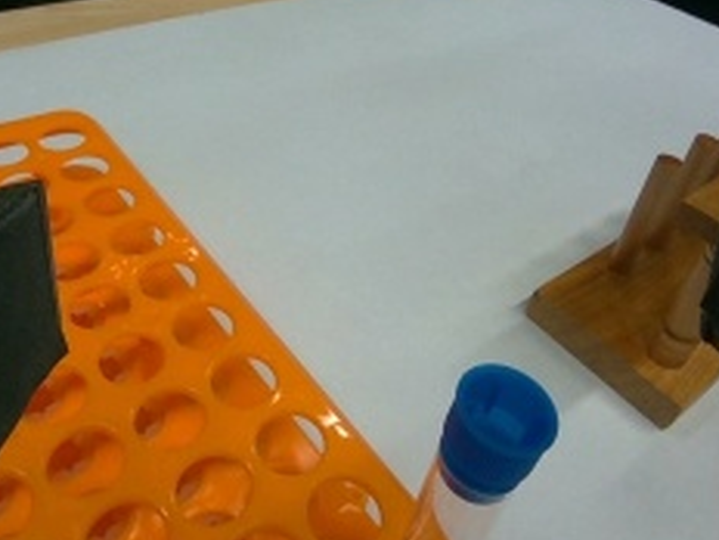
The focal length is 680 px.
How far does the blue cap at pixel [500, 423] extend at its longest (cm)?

2.1 centimetres

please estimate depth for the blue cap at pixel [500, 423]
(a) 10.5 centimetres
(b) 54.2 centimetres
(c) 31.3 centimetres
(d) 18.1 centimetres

a

